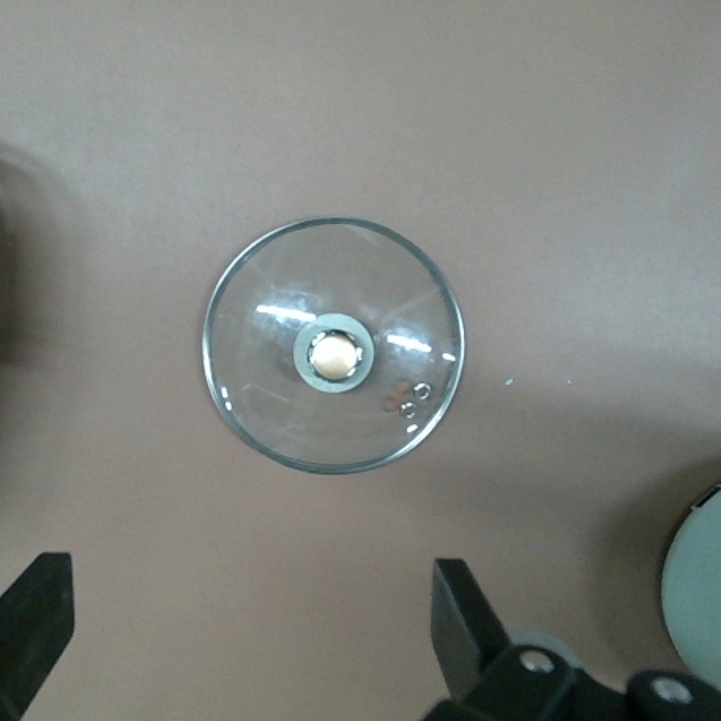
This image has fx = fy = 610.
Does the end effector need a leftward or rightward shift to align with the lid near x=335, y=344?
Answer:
Right.
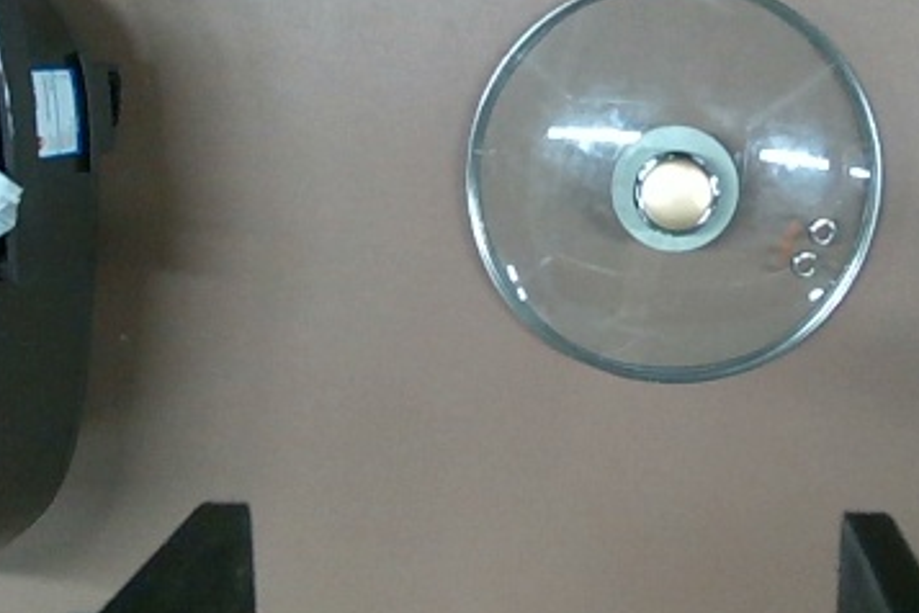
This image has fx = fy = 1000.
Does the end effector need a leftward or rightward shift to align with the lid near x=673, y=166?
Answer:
Right.
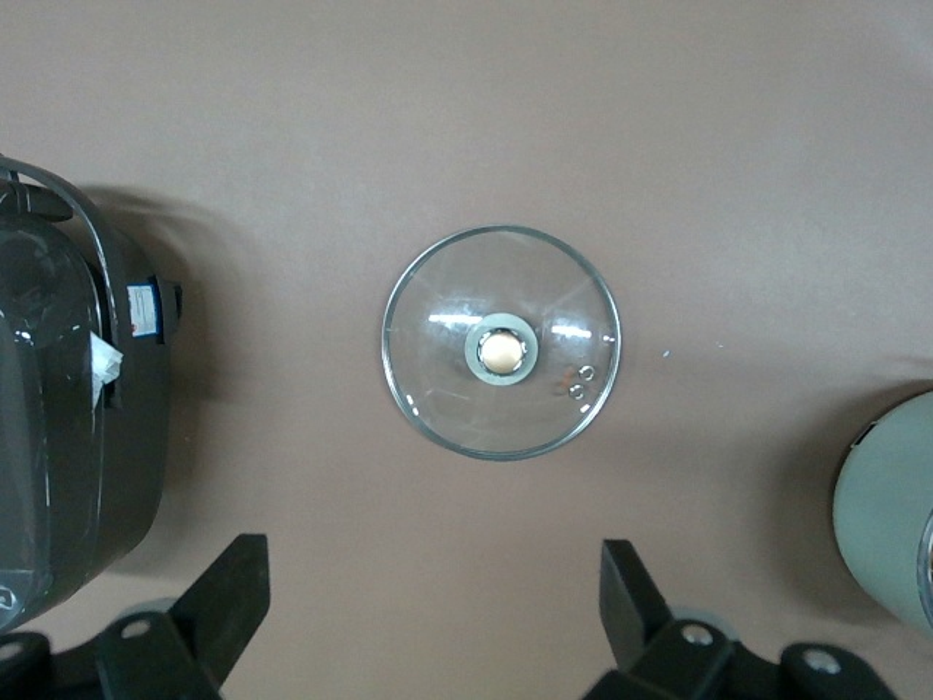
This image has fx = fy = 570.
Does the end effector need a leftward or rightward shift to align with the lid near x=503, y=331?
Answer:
Right.
